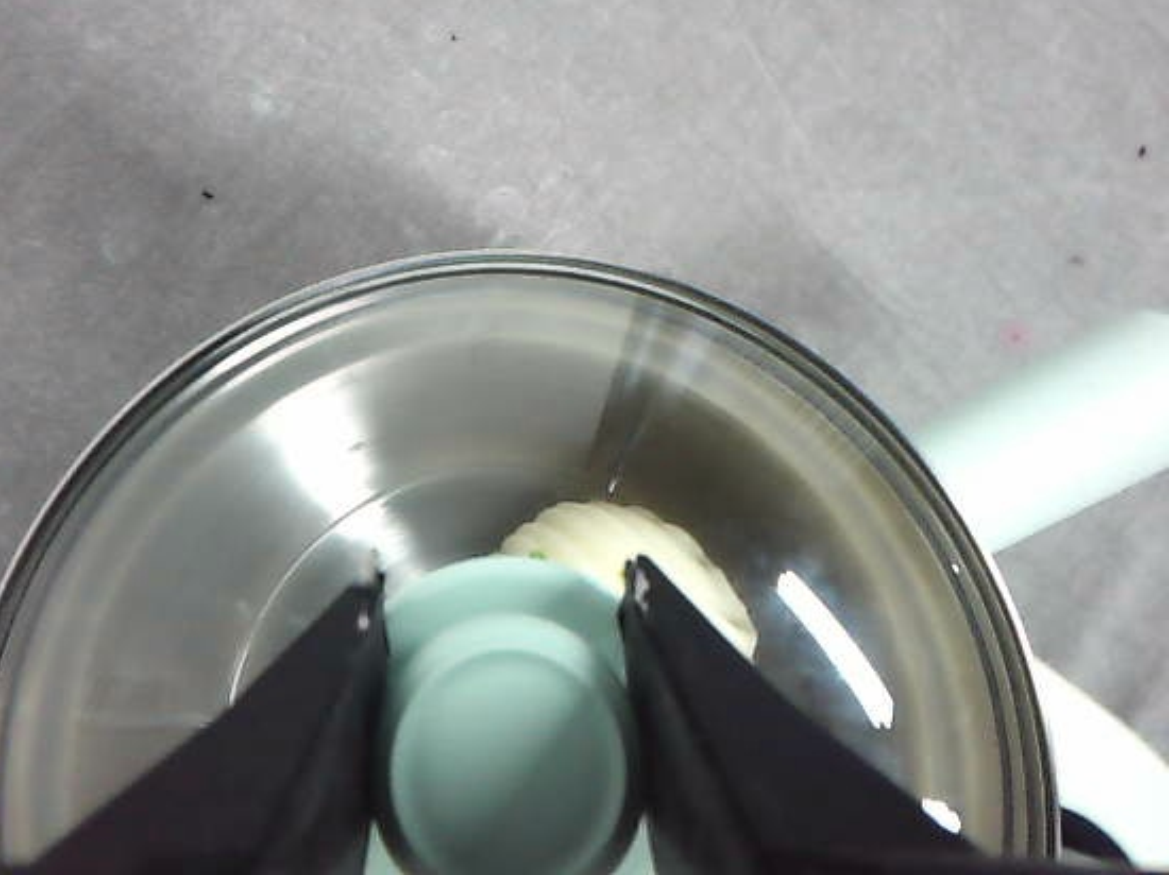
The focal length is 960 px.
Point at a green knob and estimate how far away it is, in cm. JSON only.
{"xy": [509, 727], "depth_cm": 10.0}
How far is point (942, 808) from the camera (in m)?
0.149
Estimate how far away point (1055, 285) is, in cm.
32.4
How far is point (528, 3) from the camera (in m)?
0.351
